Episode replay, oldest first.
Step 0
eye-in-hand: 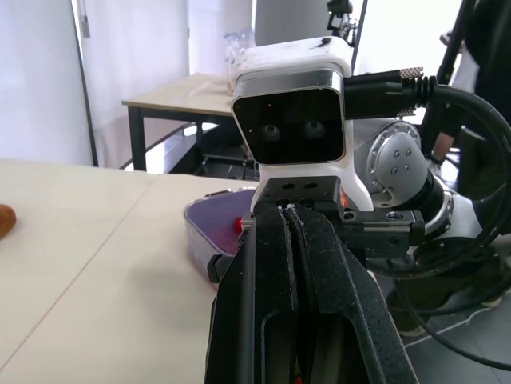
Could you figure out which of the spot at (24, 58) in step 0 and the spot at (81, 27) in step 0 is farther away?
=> The spot at (81, 27) in step 0
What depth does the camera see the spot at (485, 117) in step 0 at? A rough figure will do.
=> About 12 cm
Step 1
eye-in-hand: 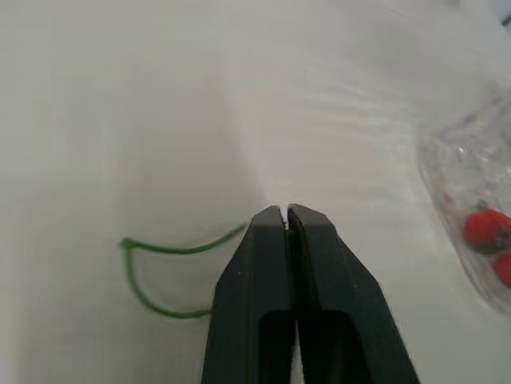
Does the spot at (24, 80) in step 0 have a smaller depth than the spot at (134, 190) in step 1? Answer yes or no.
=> No
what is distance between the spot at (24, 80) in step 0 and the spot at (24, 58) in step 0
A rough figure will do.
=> About 6 cm
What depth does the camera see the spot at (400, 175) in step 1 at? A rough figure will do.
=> About 22 cm
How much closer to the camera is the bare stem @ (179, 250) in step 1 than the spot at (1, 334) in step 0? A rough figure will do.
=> 20 cm
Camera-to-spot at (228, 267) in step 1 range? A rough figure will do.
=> About 7 cm
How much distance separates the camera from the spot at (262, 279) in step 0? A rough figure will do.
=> About 6 cm
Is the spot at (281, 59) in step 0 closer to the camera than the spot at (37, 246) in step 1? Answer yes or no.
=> No
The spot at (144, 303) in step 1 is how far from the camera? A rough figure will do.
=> About 10 cm
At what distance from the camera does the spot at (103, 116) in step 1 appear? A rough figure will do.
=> About 12 cm
